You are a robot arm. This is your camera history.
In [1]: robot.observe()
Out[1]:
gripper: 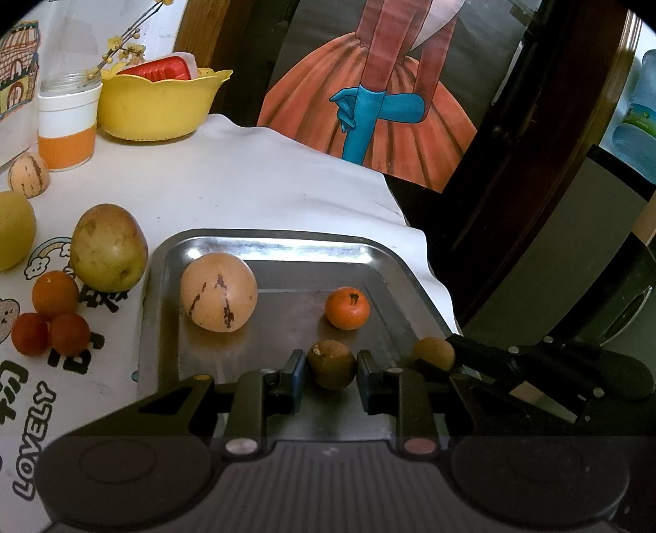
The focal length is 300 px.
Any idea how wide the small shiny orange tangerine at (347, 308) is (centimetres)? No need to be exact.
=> About 3cm.
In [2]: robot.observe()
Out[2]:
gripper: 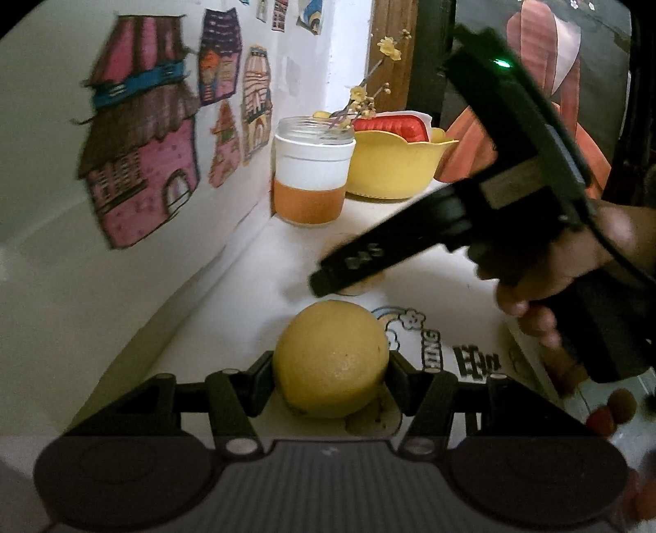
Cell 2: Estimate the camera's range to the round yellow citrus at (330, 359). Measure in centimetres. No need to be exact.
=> About 12cm.
